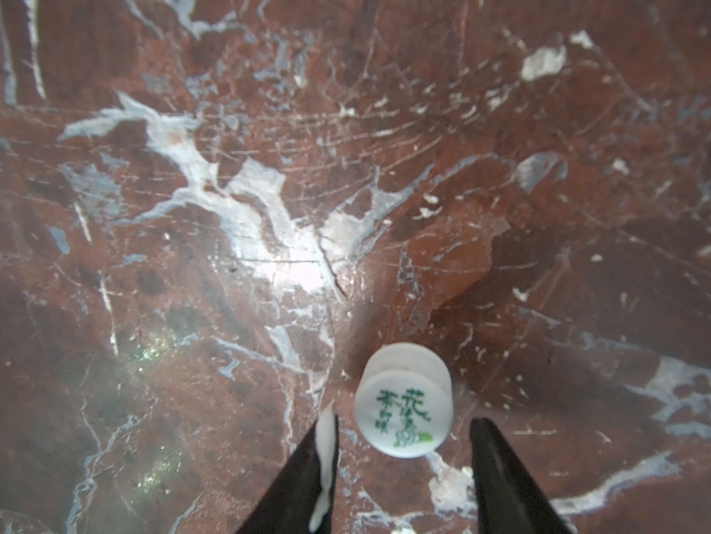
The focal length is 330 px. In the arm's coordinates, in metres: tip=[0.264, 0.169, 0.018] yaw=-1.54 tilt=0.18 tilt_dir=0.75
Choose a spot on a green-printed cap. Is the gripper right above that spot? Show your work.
Green-printed cap: at (402, 412)
Spot straight below the gripper: (403, 431)
Gap right in the picture ≈ 0.000 m
Gap up in the picture ≈ 0.006 m
Picture right, in the arm's axes = (cos(yaw), sin(yaw)) = (cos(-1.54), sin(-1.54)) = (0.031, -1.000)
Picture up, in the arm's axes = (-sin(yaw), cos(yaw)) = (1.000, 0.031)
Move = gap right × picture right + gap up × picture up = 0.000 × (0.031, -1.000) + 0.006 × (1.000, 0.031) = (0.006, 0.000) m
Goal = tip + move = (0.264, 0.169) + (0.006, 0.000) = (0.270, 0.169) m
Distance to move = √(0.006² + 0.000²) = 0.006 m
Lined up (within 0.02 m)? 0.006 < 0.02, so yes
